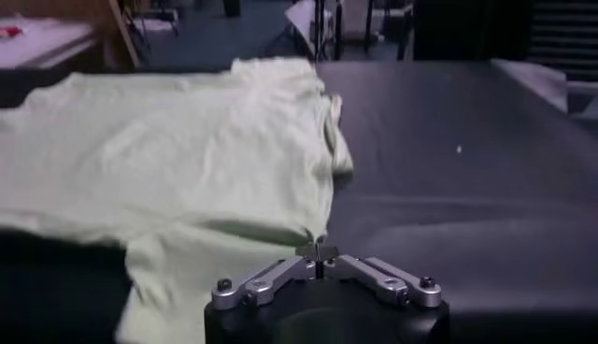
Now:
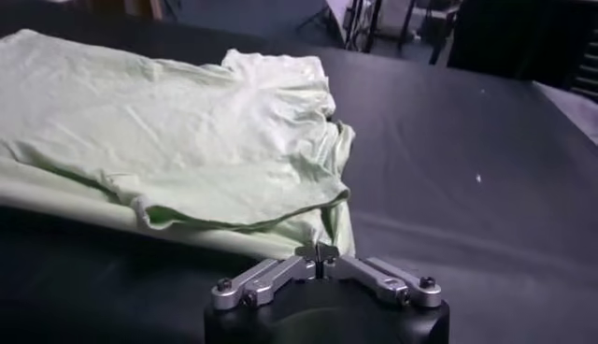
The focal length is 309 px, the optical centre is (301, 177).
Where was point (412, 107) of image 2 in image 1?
[388, 100]
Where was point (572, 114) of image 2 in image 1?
[528, 81]
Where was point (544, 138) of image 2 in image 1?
[507, 106]
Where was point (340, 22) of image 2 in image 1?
[307, 37]
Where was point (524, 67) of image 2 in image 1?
[482, 48]
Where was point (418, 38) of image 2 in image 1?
[382, 38]
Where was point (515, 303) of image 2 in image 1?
[504, 242]
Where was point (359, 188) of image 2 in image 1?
[356, 175]
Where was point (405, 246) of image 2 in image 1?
[405, 214]
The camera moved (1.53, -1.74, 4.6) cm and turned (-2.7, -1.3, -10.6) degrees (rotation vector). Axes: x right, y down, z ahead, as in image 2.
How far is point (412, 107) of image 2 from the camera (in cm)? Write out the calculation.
Match in image 1: (388, 100)
Lens distortion: small
With the camera's turn undone = (388, 100) rotated by (2.7, 1.3, 10.6) degrees = (411, 102)
Disparity in y = 102 - 107 = -5 px, too small to triangulate
Depth: about 47.3 cm
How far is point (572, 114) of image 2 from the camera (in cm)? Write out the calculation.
Match in image 1: (528, 81)
Lens distortion: small
With the camera's turn undone = (528, 81) rotated by (2.7, 1.3, 10.6) degrees = (558, 109)
Disparity in x = 558 - 572 = -14 px
Pixels from centre = 558 - 301 = 257 px
Depth = (focal length * move right - pixels from centre * move ahead) / disparity = (309 * 1.53 - 257 * 4.6) / (-14) = (472.77 - 1182.2) / (-14) = -709.43 / (-14) = 50.7 cm
